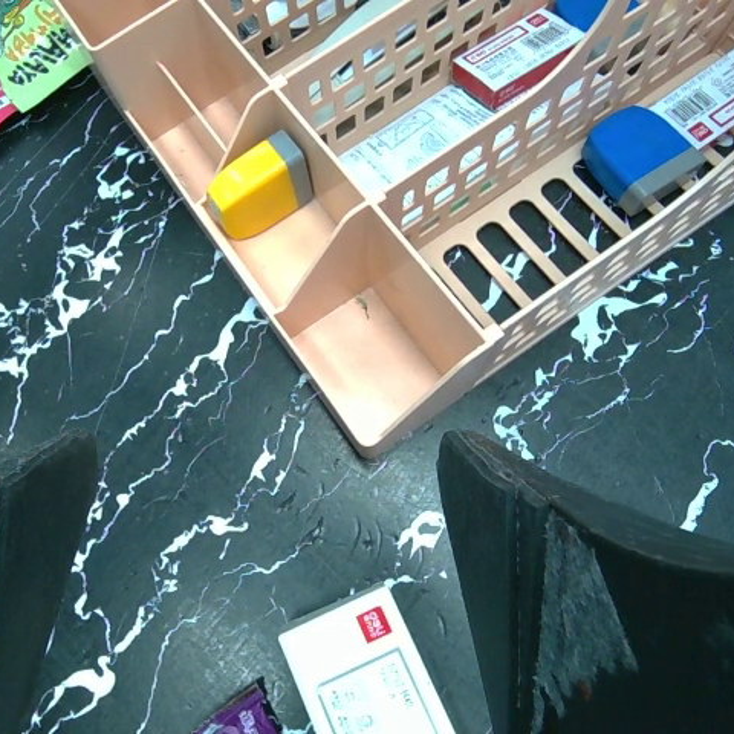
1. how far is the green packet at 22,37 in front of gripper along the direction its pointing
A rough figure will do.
36 cm.
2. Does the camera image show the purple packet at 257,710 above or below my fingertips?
Below.
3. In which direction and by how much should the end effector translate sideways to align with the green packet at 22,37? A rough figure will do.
18 cm left.
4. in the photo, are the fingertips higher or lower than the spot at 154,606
Higher.
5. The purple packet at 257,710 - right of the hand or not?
No.
